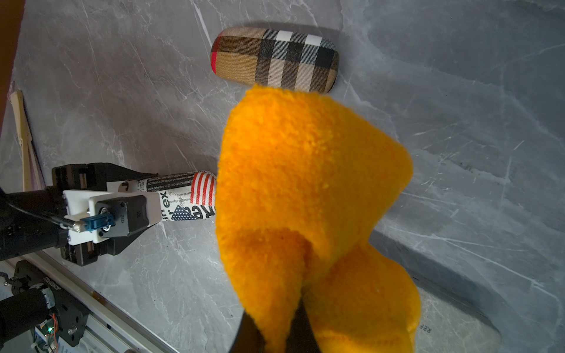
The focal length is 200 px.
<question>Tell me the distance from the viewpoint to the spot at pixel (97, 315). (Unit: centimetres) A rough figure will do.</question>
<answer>36 cm</answer>
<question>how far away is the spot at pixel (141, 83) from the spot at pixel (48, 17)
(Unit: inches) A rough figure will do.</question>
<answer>11 in</answer>
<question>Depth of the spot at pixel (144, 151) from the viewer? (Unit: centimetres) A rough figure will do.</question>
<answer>32 cm</answer>
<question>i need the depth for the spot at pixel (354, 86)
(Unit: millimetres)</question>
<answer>235 mm</answer>
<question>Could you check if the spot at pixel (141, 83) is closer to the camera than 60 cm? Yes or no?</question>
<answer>yes</answer>
